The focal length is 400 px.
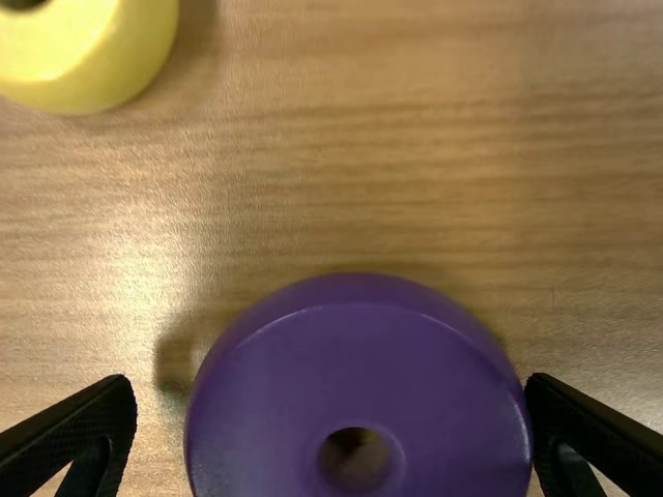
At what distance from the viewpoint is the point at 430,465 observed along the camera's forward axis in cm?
8.2

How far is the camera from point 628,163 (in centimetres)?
9.3

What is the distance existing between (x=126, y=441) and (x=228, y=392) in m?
0.034

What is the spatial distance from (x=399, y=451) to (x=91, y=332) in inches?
3.24

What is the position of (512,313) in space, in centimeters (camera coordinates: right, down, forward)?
(4.6, 1.6, 9.9)

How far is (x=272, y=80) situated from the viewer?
0.308 feet

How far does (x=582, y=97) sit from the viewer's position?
0.299ft

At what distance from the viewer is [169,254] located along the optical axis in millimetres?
101

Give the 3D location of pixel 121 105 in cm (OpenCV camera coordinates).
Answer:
(-4.9, -3.5, 9.6)

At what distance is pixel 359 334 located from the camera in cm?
7.8

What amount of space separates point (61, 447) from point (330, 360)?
0.051m

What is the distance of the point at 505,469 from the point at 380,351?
0.036 m

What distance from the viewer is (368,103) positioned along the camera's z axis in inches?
3.68

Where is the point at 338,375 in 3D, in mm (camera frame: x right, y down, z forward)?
(3, 25, 79)

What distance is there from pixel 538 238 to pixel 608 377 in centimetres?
4.1

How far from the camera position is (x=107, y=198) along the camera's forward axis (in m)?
0.100

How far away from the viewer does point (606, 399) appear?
10.1 cm

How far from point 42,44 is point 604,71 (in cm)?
11.7
